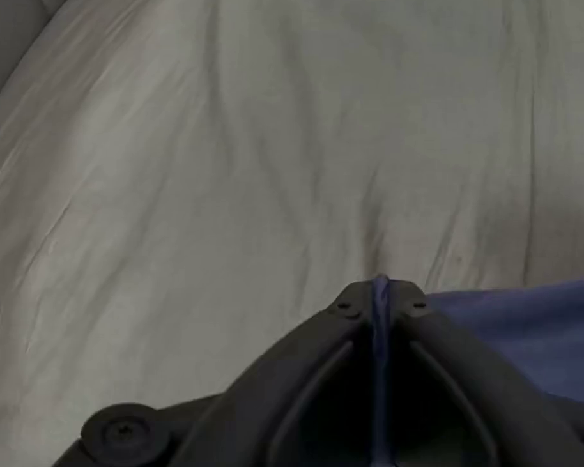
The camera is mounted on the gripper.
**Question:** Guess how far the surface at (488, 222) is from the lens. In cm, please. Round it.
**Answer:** Roughly 18 centimetres from the viewpoint.

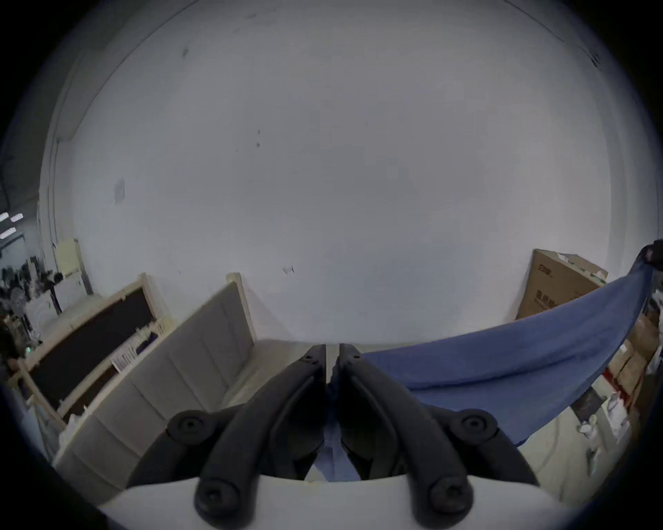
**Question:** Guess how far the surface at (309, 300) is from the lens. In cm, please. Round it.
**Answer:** Roughly 88 centimetres from the viewpoint.

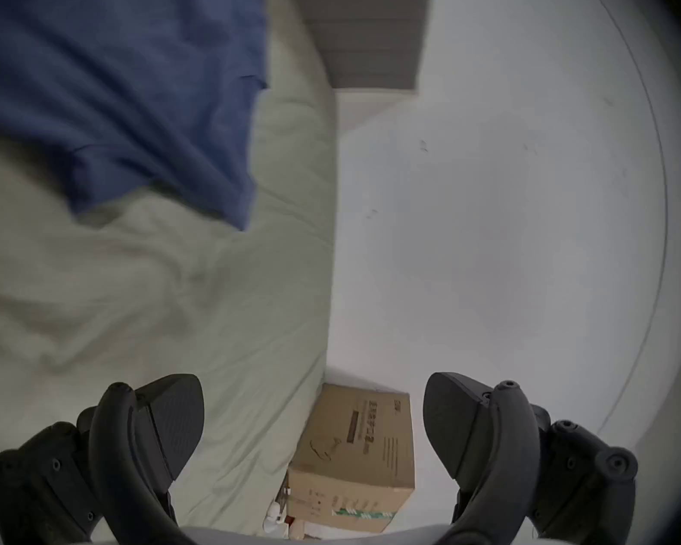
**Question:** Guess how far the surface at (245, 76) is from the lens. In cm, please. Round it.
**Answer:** Roughly 20 centimetres from the viewpoint.

